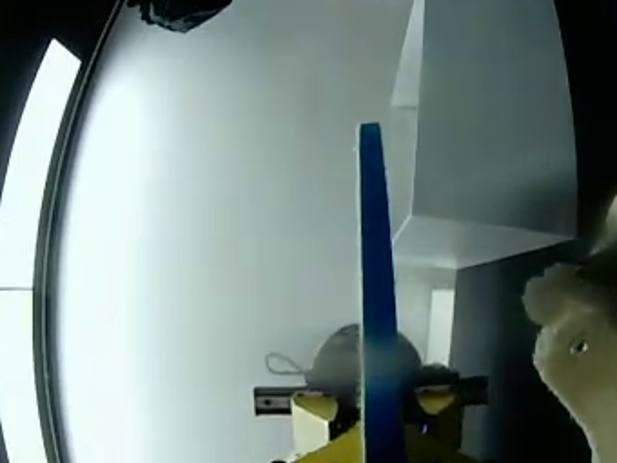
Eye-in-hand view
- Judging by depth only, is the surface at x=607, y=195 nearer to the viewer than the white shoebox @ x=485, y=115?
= yes
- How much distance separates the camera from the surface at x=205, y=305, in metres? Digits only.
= 1.626
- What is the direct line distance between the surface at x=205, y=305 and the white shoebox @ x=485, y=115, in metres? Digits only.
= 1.533
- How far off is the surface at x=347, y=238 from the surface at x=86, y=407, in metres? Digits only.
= 1.660
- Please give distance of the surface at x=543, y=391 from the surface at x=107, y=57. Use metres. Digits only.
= 2.494
